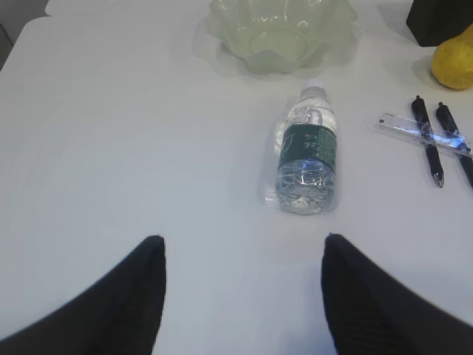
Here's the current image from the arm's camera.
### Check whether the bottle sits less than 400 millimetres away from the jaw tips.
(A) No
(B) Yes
B

